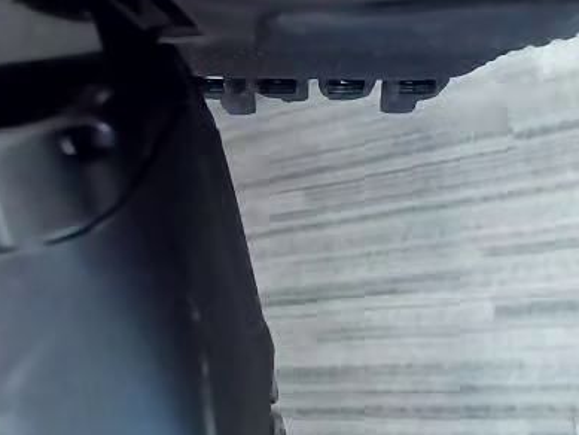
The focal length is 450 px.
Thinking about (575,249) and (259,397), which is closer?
(259,397)

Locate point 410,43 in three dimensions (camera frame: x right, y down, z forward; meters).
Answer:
(0.018, -0.026, 0.066)

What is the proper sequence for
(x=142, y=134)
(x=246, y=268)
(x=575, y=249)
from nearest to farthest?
1. (x=142, y=134)
2. (x=246, y=268)
3. (x=575, y=249)

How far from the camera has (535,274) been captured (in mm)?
541

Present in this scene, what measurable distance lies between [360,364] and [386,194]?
235mm

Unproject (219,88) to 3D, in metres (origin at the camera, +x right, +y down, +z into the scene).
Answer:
(-0.014, -0.027, 0.091)

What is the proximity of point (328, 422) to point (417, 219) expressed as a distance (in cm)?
31.3

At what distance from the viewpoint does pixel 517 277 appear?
54.8 centimetres

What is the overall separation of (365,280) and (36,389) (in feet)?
1.917

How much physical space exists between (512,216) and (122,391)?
1.857 ft

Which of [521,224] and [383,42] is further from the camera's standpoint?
[521,224]

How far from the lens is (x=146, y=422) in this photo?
6.3 centimetres

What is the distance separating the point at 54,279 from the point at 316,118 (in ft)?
2.007

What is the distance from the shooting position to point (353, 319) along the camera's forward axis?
0.632 m

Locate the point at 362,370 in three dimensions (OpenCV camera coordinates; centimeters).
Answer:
(9.9, 20.7, 63.1)

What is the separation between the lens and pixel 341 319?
25.15 inches

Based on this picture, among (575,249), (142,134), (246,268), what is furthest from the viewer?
(575,249)

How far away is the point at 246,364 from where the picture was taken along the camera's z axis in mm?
76

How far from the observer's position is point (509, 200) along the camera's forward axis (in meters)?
0.546

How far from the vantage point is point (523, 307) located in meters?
0.548

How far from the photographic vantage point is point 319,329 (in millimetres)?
654

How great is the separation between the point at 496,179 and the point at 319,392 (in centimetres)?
37.7

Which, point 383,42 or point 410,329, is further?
point 410,329
